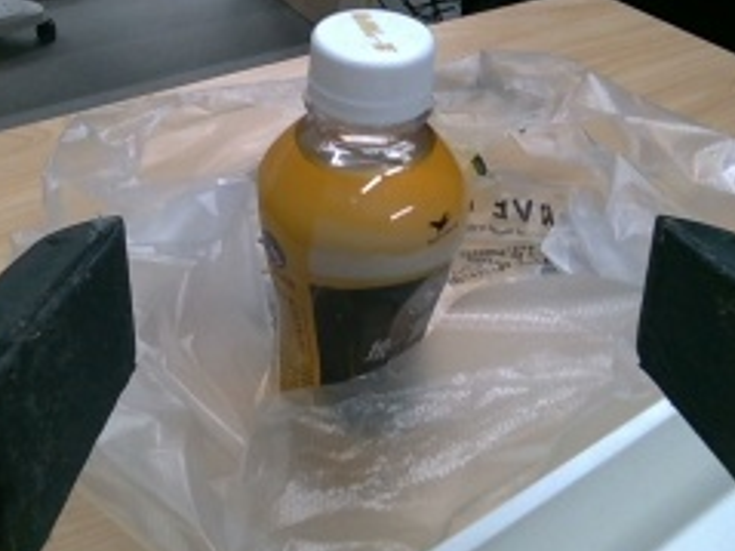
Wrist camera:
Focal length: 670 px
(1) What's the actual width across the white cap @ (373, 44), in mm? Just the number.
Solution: 27
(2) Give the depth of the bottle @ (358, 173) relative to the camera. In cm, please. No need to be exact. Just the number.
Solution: 16
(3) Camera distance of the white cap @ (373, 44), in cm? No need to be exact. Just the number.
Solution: 15
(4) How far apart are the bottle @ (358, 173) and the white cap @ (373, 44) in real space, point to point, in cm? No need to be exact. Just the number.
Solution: 3
